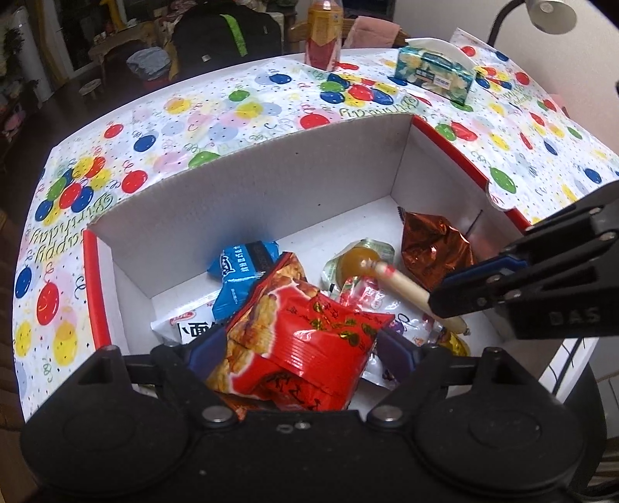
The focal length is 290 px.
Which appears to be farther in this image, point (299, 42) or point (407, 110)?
point (299, 42)

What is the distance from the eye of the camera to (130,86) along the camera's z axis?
2.001 m

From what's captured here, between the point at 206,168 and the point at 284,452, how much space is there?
172 millimetres

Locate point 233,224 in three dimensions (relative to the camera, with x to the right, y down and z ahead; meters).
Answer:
(-0.057, -0.031, 0.225)

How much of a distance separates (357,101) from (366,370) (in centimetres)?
41.3

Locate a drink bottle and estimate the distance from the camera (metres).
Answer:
(323, 31), 0.401 metres

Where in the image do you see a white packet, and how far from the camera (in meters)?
[186,325], 0.178 meters

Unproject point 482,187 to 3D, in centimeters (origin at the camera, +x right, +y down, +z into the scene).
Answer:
(13.5, -5.8, 18.3)

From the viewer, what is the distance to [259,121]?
37.8 centimetres

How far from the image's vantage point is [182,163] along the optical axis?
0.330 meters

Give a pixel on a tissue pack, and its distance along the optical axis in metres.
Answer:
(433, 71), 0.426 metres

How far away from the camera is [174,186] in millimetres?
171

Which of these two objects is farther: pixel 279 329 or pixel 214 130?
pixel 214 130

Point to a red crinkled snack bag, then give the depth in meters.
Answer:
(305, 332), 0.135 meters

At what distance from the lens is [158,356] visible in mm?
89

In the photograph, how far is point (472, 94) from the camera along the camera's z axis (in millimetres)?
476

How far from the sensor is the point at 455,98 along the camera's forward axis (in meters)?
0.443

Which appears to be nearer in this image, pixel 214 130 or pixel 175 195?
pixel 175 195

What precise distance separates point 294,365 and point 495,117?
603mm

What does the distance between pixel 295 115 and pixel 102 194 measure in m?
0.295

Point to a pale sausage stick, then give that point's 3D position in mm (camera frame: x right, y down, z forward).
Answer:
[402,284], at (67, 14, 187)

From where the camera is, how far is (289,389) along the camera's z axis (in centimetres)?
12.8

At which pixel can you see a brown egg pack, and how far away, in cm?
(359, 259), 22.9 cm
